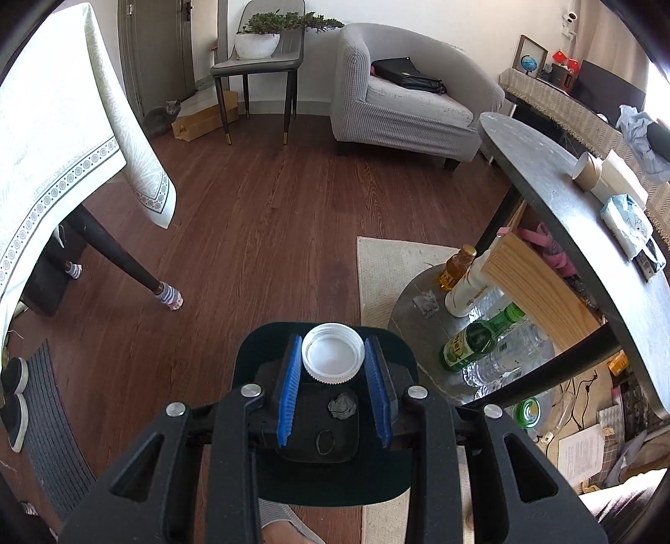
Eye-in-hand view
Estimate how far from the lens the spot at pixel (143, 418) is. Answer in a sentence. I'd estimate 0.416 m.
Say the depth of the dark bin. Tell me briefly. Looks like 0.293 m.
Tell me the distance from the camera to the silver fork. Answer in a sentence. This image doesn't seem to have a silver fork in it.
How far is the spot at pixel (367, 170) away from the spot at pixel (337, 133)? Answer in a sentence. I get 0.210 m.
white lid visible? yep
